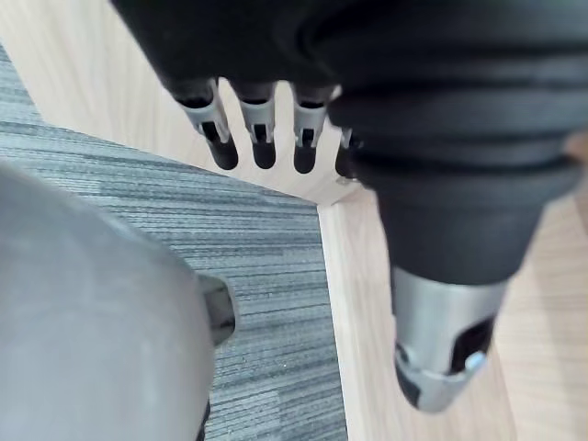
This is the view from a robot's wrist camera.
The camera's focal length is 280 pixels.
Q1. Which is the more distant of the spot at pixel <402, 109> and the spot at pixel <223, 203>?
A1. spot at pixel <223, 203>

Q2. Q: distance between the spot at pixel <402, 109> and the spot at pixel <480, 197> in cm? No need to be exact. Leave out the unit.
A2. 2

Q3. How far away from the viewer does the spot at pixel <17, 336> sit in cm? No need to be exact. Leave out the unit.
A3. 4

